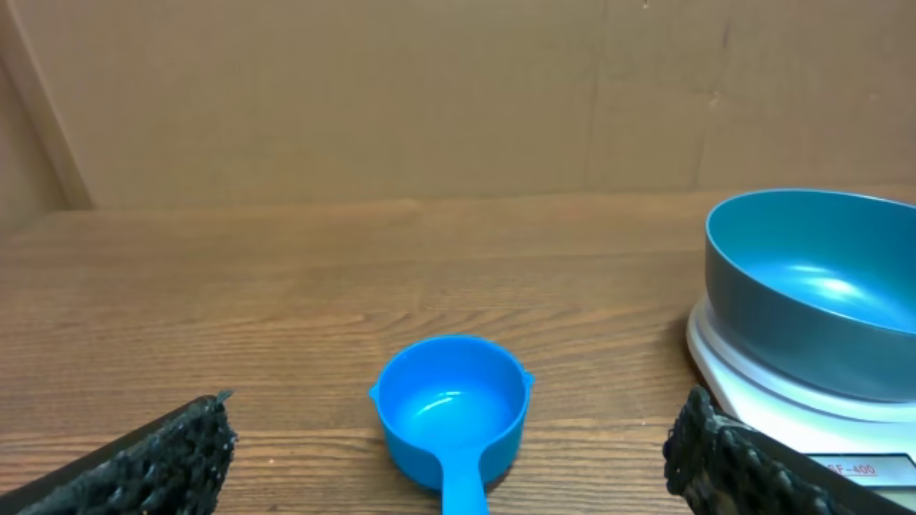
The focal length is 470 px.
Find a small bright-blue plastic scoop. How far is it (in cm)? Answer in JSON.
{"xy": [450, 392], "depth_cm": 30.5}
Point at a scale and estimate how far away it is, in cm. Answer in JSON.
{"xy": [853, 434], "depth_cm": 25.5}
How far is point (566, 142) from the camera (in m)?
0.580
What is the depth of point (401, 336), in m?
0.373
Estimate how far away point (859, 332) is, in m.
0.219
